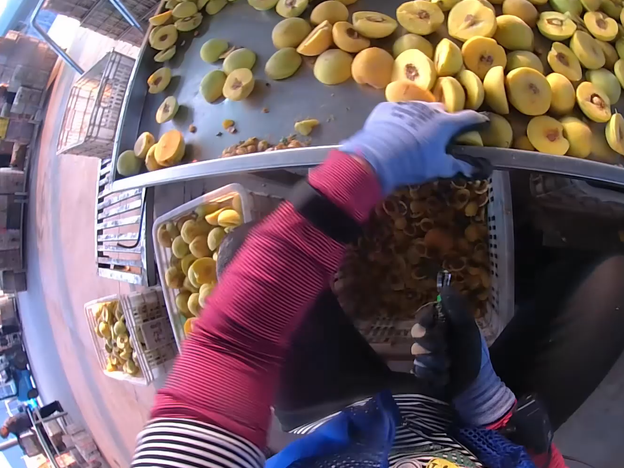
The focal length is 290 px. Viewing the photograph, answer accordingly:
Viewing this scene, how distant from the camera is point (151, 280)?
934 mm

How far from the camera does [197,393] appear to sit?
0.579 feet

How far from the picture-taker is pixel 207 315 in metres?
0.228

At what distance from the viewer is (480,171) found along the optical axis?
247 millimetres

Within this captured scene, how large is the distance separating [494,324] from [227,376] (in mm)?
507

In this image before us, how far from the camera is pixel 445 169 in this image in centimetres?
24.7

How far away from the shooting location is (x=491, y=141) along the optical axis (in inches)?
10.65

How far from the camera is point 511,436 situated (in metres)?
0.191

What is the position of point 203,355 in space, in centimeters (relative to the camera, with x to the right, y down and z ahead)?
(-8.8, 9.2, 20.1)

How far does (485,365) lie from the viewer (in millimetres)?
244

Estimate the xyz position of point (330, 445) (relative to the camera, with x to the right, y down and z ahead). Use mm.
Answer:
(12, 220, 245)

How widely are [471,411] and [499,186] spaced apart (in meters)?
0.361

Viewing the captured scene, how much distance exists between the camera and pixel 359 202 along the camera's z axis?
0.735 feet

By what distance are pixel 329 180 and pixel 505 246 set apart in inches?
14.10

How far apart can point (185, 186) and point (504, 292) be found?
1083mm

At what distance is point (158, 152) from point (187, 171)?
0.106 m

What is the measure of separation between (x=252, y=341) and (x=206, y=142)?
382mm

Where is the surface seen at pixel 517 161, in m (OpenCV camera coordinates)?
(0.211, -0.082, 0.241)
